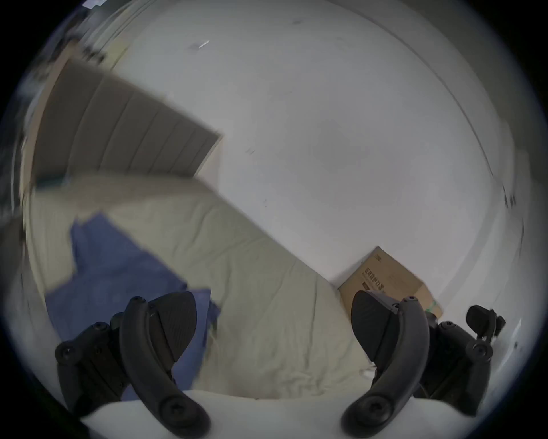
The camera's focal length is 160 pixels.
Give me the depth of the surface at (348,191). Use centimeters. Round it.
=> 109 cm
distance from camera to the surface at (259,91)? Use centimeters. Round it.
=> 100 cm
what depth is the surface at (170,230) at
Use centimeters. Round it.
=> 50 cm
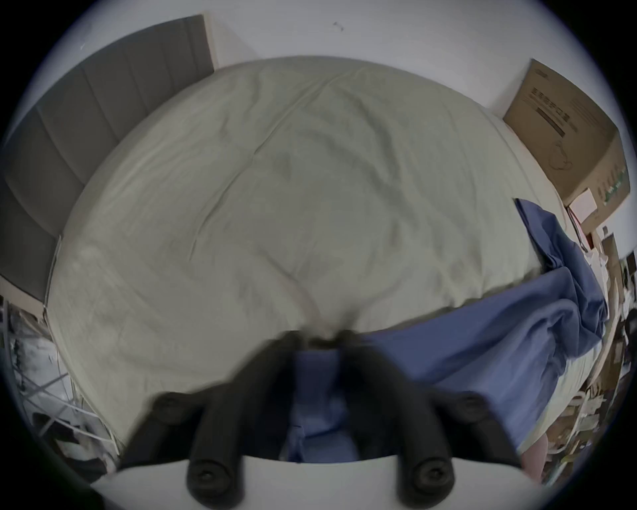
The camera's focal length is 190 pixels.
Give me the depth of the surface at (454,149). Use centimeters. Round it.
=> 20 cm
distance from camera to the surface at (209,266)? Use centimeters. Round it.
=> 12 cm
what depth is the surface at (329,117) at
Use centimeters. Round it.
=> 20 cm
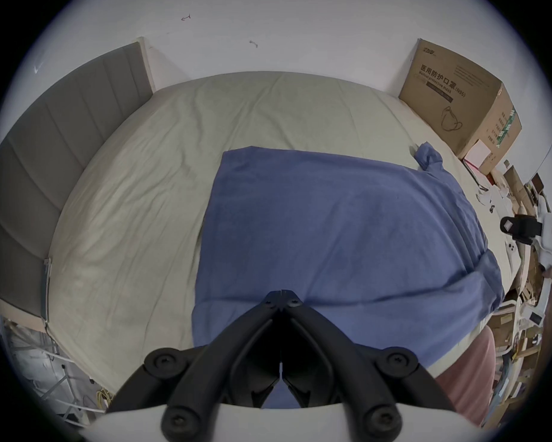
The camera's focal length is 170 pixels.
Give me the depth of the surface at (248,279). Use centimeters. Round it.
=> 18 cm
distance from camera to the surface at (393,199)? Use centimeters. Round it.
=> 24 cm
what depth is the surface at (256,109) at
Use centimeters. Round it.
=> 38 cm
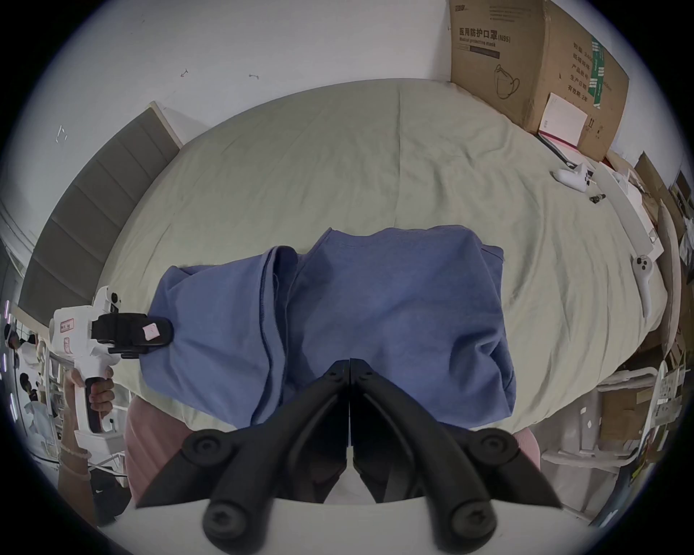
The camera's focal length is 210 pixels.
Give me the depth of the surface at (400,129). Use centimeters. Round it.
=> 33 cm
distance from camera to the surface at (421,334)? Use centimeters. Round it.
=> 16 cm
what depth is the surface at (406,280) at
Use centimeters. Round it.
=> 18 cm
